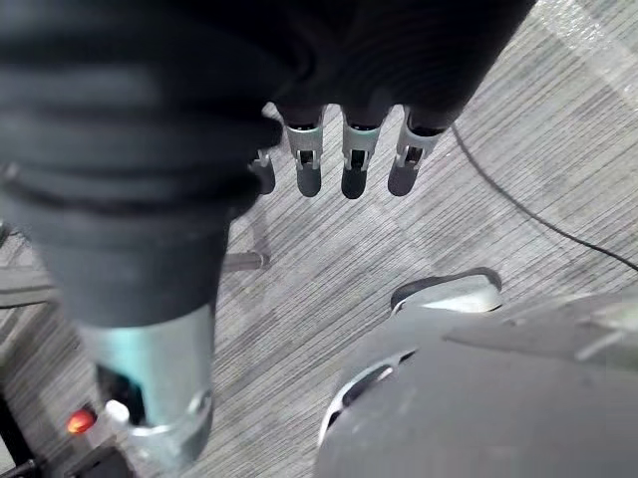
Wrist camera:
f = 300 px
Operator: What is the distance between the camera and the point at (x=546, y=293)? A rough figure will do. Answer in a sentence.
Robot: It's roughly 498 mm from the lens.
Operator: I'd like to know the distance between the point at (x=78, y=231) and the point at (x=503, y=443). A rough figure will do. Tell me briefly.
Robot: roughly 123 mm
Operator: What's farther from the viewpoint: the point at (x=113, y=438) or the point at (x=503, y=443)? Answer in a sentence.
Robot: The point at (x=113, y=438) is the farther one.
